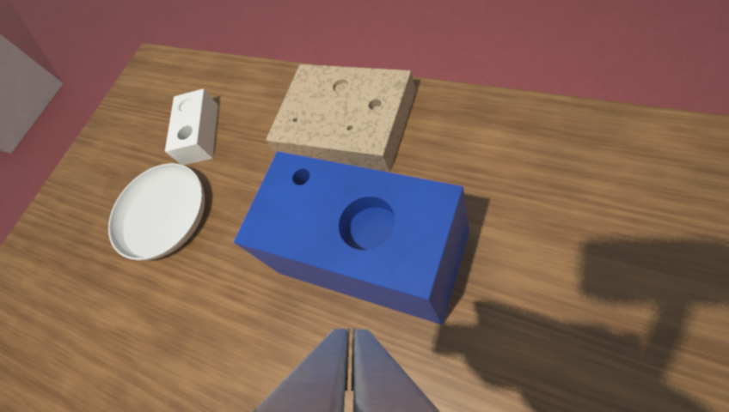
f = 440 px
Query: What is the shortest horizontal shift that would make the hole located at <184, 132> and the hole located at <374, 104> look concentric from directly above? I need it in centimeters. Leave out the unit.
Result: 20.1
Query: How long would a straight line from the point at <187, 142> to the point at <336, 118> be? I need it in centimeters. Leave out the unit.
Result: 15.8
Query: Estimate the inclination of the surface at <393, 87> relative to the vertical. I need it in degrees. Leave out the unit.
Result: 90
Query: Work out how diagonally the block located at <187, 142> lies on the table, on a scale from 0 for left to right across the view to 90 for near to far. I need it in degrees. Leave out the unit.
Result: 86
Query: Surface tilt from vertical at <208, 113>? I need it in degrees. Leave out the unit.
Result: 0
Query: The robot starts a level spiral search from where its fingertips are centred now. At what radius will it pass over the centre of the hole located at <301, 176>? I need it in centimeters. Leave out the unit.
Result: 15.4
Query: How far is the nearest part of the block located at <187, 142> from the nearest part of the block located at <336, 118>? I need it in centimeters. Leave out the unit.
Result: 7.7
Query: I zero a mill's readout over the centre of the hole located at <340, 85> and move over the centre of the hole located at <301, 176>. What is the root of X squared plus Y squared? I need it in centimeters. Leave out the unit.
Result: 12.8
